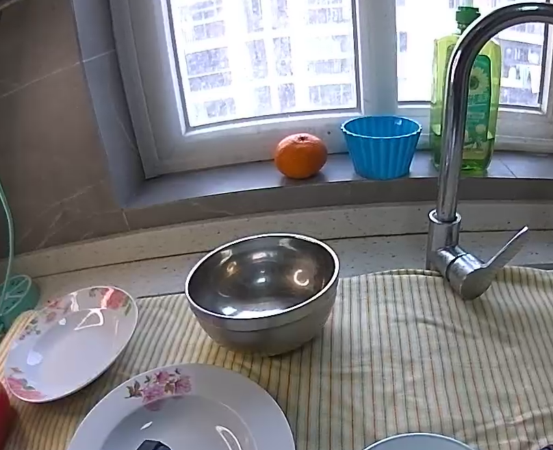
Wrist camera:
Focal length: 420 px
Is the striped cloth at (521,368) more distant from the camera than 20 cm?
a: No
b: Yes
b

Which lies at a shorter distance from the camera: pixel (187,417) or the large steel bowl at (264,292)?
a: pixel (187,417)
b: the large steel bowl at (264,292)
a

How far into the scene is the tall faucet at (459,135), counting from the camera?
a: 18.5 cm
b: 79.4 cm
c: 38.3 cm
c

What is the distance between the camera and pixel (283,160)?
a: 119.6 cm
b: 475.9 cm
c: 238.6 cm
d: 59.9 cm
d

Tell me the distance from the camera to pixel (426,413).
a: 30.6 cm
b: 62.4 cm
a

Please report the distance between the lens and pixel (191,277).
a: 41.0 cm
b: 27.7 cm
a

